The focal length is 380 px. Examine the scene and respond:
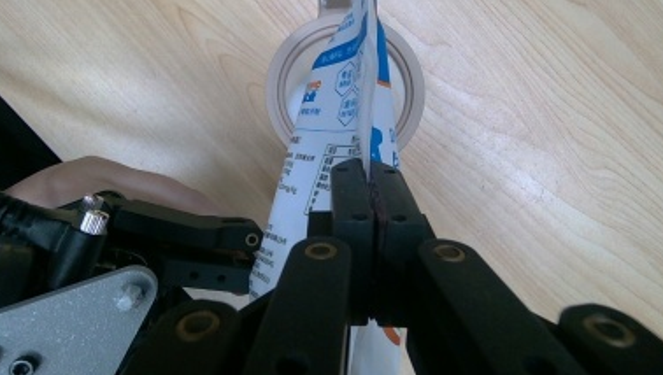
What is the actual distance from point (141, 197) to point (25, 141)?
0.594ft

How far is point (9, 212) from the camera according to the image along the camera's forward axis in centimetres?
10.9

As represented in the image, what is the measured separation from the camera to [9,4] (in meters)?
0.272

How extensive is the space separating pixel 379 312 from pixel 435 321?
0.021 m

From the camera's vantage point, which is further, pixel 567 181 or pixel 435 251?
pixel 567 181

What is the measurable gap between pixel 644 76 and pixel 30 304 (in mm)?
378

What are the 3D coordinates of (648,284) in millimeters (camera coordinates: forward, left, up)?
(289, -240, -74)

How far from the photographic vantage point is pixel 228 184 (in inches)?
11.01

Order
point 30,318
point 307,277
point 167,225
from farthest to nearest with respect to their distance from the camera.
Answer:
point 167,225 > point 30,318 > point 307,277

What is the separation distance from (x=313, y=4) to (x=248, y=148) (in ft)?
0.380

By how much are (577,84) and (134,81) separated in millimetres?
329

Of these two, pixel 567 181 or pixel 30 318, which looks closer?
pixel 30 318

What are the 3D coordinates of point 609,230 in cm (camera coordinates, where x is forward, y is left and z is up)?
(28.7, -21.0, -3.2)

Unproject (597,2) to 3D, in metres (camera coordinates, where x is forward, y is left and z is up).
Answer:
(0.279, -0.198, 0.138)

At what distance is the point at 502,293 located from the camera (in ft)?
0.207

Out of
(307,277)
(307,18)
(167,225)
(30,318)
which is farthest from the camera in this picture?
(307,18)

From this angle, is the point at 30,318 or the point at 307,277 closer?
the point at 307,277

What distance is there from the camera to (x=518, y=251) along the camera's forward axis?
0.939 ft

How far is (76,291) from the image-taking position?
0.094 metres

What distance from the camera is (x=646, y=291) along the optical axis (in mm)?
289

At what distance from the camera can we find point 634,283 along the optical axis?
0.289 metres

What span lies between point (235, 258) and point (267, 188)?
13.3 cm

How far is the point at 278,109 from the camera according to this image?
187 mm
